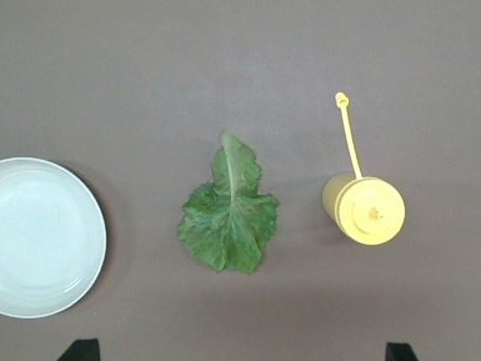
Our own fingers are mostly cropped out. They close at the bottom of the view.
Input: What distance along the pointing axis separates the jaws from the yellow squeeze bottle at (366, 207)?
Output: The yellow squeeze bottle at (366, 207) is 276 millimeters ahead.
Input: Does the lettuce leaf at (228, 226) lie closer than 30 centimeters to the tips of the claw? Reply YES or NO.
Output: NO
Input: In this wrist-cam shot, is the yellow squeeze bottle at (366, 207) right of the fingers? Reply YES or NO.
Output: YES
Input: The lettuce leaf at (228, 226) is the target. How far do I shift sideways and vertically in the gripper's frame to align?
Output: To line the gripper up with the lettuce leaf at (228, 226) in its own frame, it should move 48 millimeters to the left and 48 millimeters down.
